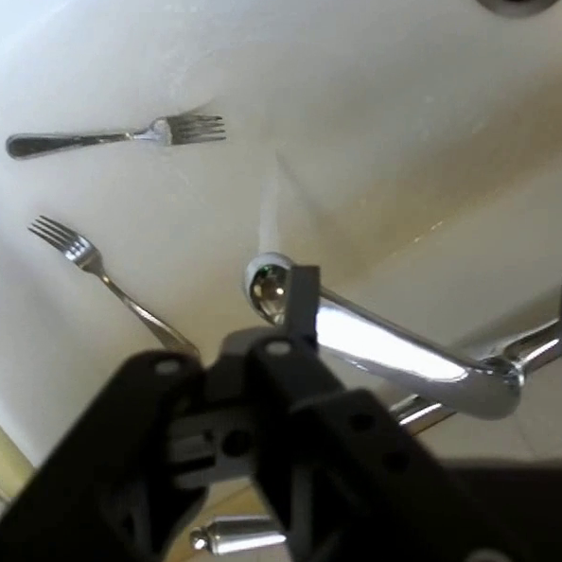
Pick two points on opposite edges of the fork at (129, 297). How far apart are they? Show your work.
Physical span ~ 21.0 cm
Edge pixels: (37, 217), (198, 356)
Apparent span = sqrt((198 - 37)**2 + (356 - 217)**2) = 213 px
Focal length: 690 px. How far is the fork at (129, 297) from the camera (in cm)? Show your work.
Depth = focal length * physical span / apparent span = 690 * 21.0 / 213 = 68.0 cm
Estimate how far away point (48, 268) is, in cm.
68.1
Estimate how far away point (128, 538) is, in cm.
8.7
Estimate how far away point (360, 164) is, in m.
0.666
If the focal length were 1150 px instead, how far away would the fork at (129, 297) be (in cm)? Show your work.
Depth = focal length * physical span / apparent span = 1150 * 21.0 / 213 = 113.4 cm
